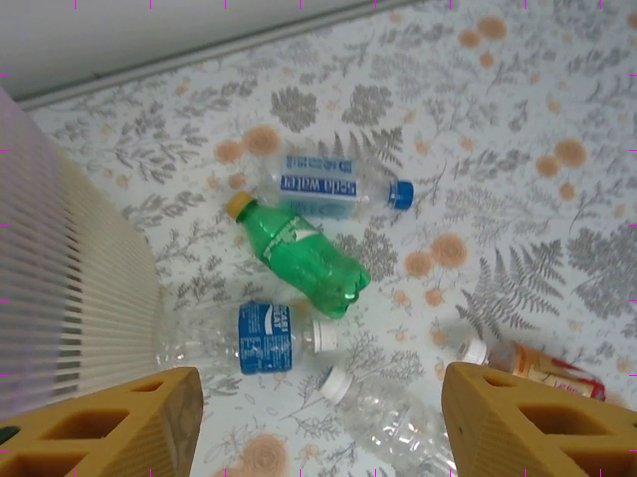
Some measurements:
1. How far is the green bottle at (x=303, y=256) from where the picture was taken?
37.2 cm
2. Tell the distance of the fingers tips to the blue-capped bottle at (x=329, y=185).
31.0 cm
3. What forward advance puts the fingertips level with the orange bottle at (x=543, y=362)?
21.3 cm
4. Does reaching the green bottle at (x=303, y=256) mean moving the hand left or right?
Left
